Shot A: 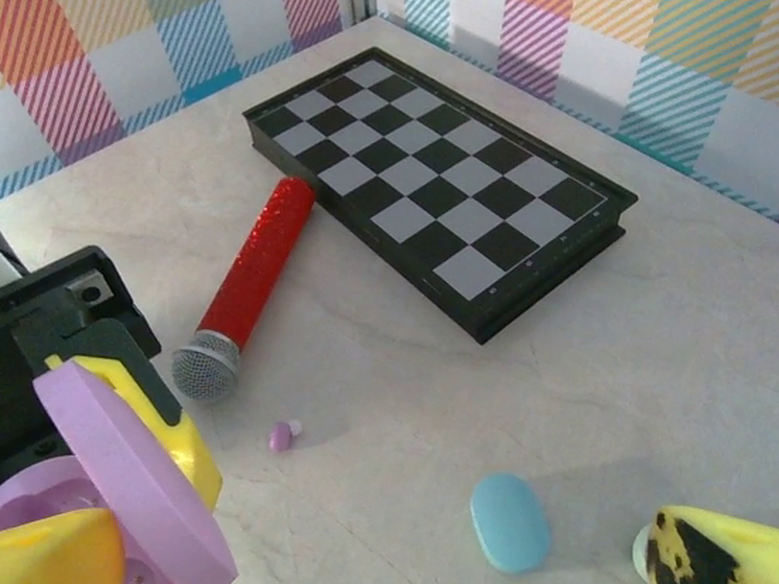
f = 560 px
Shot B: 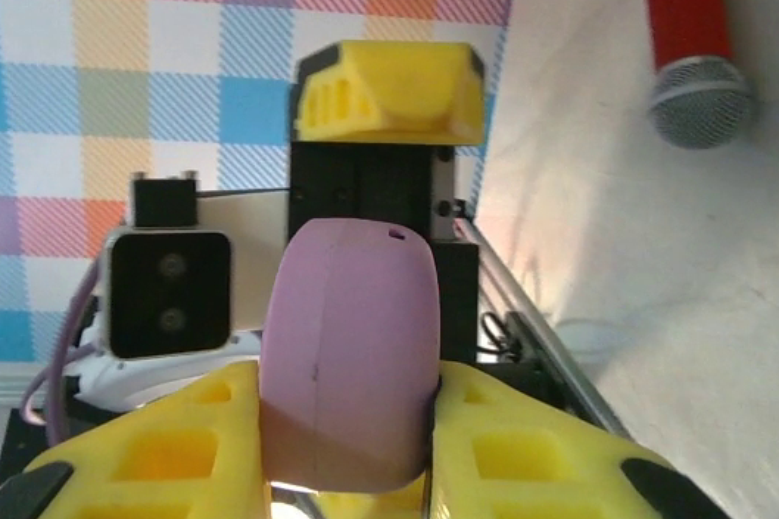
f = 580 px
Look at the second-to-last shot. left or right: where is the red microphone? left
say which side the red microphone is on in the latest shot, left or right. right
